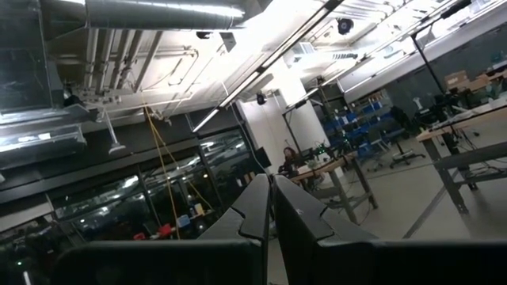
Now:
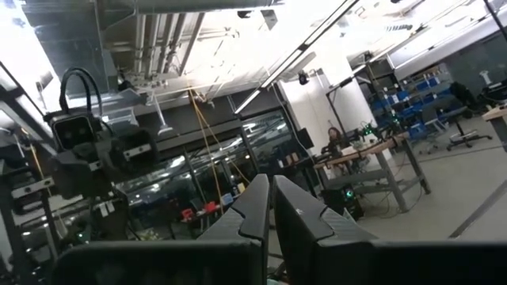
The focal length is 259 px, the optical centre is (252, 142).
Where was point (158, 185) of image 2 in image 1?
[106, 208]
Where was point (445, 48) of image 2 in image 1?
[385, 76]
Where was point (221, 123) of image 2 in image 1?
[178, 141]
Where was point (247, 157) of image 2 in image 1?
[205, 176]
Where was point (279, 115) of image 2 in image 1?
[237, 134]
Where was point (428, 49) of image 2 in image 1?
[371, 76]
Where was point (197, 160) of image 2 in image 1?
[152, 180]
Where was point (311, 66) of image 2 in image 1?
[269, 88]
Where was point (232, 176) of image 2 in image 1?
[189, 196]
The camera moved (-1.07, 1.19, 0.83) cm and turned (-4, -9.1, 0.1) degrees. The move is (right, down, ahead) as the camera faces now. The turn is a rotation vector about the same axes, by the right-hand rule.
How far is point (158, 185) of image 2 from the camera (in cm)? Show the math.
Match in image 1: (106, 208)
Lens distortion: small
With the camera's turn undone = (106, 208) rotated by (4, 9.1, -0.1) degrees = (158, 185)
Shift in x = 158 - 158 = 0 px, too small to triangulate
Estimated depth ~ 481.4 cm
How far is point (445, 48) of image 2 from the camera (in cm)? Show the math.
Match in image 1: (385, 76)
Lens distortion: small
With the camera's turn undone = (385, 76) rotated by (4, 9.1, -0.1) degrees = (446, 48)
Shift in x = 446 - 445 = 1 px, too small to triangulate
Estimated depth ~ 473.3 cm
